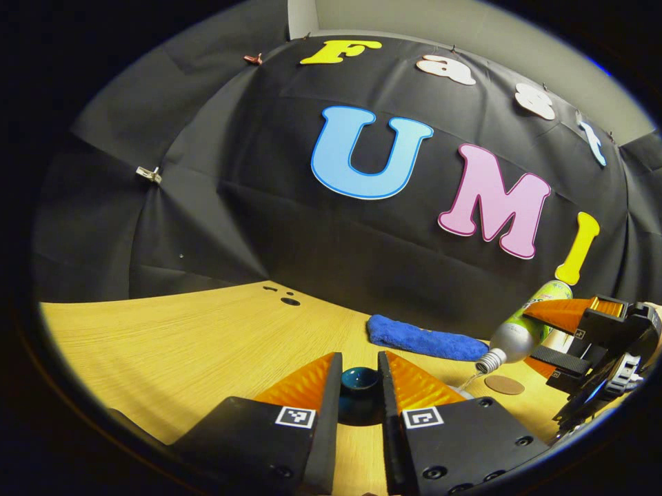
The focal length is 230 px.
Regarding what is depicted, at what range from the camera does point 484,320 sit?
51.4 centimetres

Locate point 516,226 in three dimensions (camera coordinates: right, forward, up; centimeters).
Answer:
(52.2, 46.4, 8.0)

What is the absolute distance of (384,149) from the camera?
1.821ft

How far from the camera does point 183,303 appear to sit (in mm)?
319

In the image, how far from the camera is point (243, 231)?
662mm

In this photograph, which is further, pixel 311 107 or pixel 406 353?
pixel 311 107

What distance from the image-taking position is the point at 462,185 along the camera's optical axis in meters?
0.512

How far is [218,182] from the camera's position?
0.618 m

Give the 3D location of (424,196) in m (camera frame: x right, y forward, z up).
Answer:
(0.247, 0.541, 0.161)

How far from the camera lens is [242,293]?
513 mm

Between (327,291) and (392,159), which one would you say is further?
(327,291)

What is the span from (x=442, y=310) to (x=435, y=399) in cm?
56.5

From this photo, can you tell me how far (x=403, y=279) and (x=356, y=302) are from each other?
155 millimetres

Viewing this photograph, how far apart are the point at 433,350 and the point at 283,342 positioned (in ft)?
0.983

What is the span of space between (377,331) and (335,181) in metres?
0.446

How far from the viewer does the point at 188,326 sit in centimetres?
25.2

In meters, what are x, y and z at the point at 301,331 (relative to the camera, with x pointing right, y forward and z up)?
(-0.060, 0.382, -0.174)

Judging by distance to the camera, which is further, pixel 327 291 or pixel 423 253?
pixel 327 291

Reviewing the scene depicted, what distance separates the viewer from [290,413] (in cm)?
6.0

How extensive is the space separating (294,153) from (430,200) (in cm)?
42.2

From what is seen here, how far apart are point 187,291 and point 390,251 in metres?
0.666
